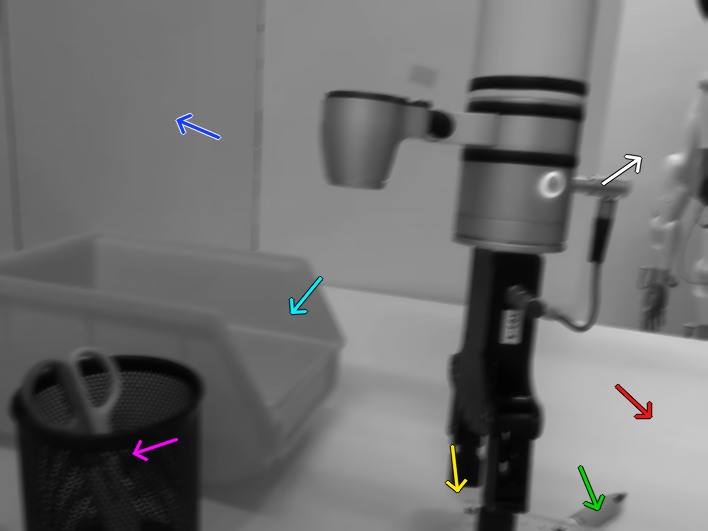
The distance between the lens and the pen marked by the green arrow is 0.413 metres.
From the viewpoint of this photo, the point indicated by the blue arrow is 0.653 metres away.
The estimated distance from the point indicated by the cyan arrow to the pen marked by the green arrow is 0.242 metres.
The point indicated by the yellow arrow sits 0.435 metres from the camera.
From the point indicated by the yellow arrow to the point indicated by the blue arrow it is 0.428 metres.
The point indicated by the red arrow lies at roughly 0.556 metres from the camera.
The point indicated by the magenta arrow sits 0.281 metres from the camera.
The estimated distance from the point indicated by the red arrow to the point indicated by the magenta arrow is 0.436 metres.
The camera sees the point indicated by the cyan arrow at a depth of 0.506 metres.
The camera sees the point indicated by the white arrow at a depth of 2.370 metres.
